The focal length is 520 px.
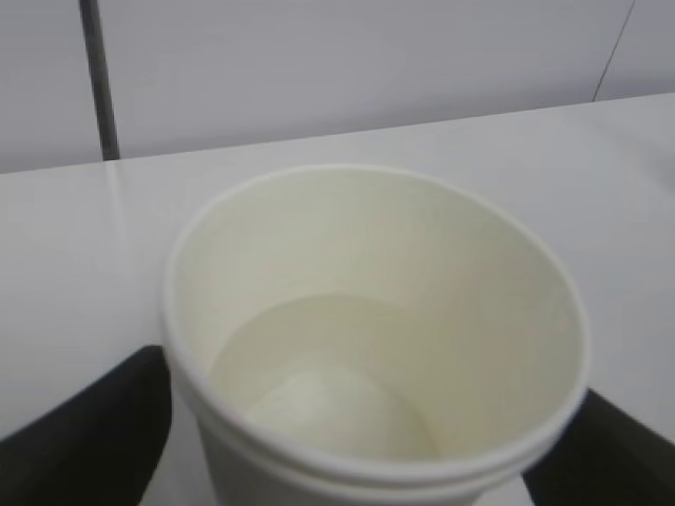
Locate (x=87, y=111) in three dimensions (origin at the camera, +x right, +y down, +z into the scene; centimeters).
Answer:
(-12.3, -6.2, 25.8)

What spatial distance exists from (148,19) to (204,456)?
200 mm

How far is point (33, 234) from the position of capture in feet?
0.709

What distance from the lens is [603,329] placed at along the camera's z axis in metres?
0.211

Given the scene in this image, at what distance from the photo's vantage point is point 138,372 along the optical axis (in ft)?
0.333

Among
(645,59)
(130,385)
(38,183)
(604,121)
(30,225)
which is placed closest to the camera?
(130,385)

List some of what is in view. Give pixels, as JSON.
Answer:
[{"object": "cup", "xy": [370, 348]}]

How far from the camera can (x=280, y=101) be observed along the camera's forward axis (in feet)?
1.017

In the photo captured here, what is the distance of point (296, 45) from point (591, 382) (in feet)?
0.732

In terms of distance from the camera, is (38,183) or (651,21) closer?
(38,183)

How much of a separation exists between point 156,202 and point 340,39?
0.476ft

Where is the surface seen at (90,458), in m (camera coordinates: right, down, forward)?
(-0.040, 0.036, 0.084)

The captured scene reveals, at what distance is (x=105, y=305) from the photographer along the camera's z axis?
7.45 inches

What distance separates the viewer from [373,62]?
1.073 feet

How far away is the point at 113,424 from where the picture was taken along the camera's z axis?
3.59 inches

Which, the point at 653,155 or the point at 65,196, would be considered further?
the point at 653,155

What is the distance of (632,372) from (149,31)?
0.837ft

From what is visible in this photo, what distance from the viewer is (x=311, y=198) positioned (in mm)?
126
